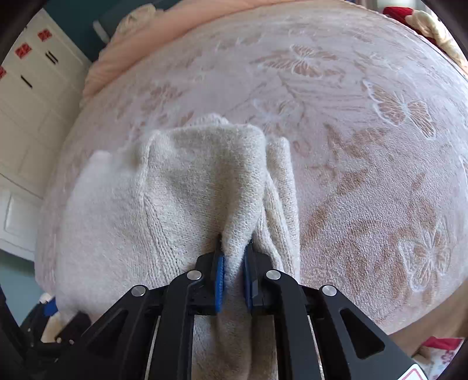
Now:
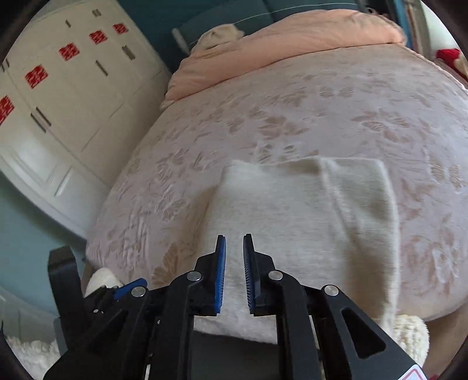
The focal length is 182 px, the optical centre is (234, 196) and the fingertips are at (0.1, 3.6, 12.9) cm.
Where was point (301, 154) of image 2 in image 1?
[173, 121]
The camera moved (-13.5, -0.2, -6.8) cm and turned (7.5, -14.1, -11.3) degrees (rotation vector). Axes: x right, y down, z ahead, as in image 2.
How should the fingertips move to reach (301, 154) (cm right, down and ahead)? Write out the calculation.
In image 1: (173, 121)
Lens distortion: too large to triangulate
Estimated depth ≈ 32.6 cm
Right of the camera ≈ 12.8 cm
Down from the camera ≈ -8.2 cm
From the fingertips = (right, down, depth) − fingertips = (12.8, -8.2, 32.6) − (0.1, 3.6, 12.9) = (12.7, -11.8, 19.7) cm
Between the fingers? no
